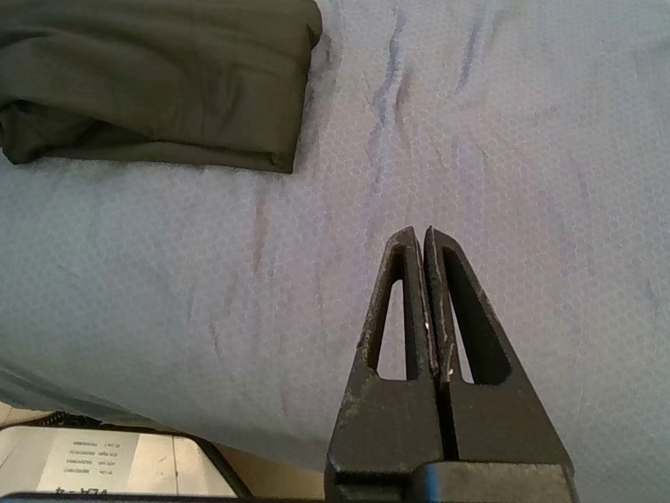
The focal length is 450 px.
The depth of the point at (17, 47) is 0.33 m.
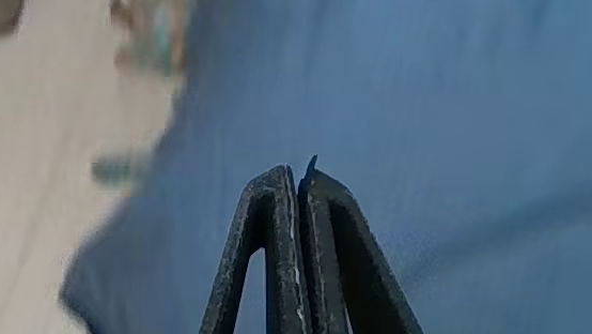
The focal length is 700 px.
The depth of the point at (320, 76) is 0.41 m.
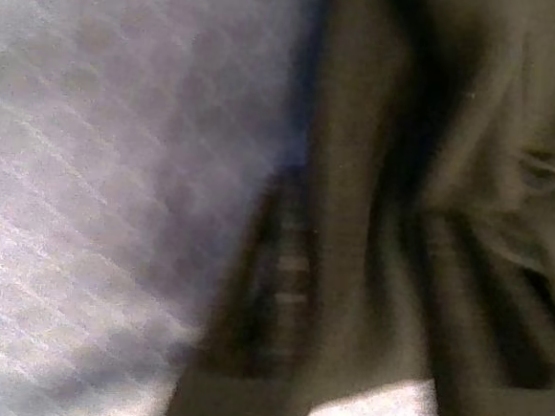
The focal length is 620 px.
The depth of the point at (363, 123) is 0.13 m.
